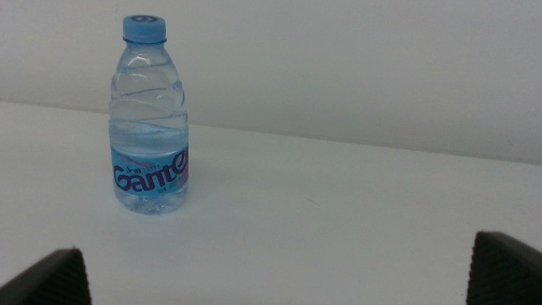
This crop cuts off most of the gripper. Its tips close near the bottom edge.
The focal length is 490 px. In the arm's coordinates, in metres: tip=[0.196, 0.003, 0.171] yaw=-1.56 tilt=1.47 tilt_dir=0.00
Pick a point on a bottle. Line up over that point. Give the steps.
Bottle: pixel (150, 125)
Spot straight below the gripper: below the picture
Offset right in the picture ≈ -0.087 m
Offset up in the picture ≈ 0.266 m
Picture right, in the arm's axes = (cos(yaw), sin(yaw)) = (cos(-1.56), sin(-1.56)) = (0.011, -1.000)
Picture up, in the arm's axes = (-sin(yaw), cos(yaw)) = (1.000, 0.011)
Move = offset right × picture right + offset up × picture up = -0.087 × (0.011, -1.000) + 0.266 × (1.000, 0.011) = (0.265, 0.090) m
Goal = tip + move = (0.196, 0.003) + (0.265, 0.090) = (0.461, 0.093) m
Length of the move = √(0.265² + 0.090²) = 0.280 m
Lined up already (within 0.02 m)? 0.280 ≥ 0.02, so no
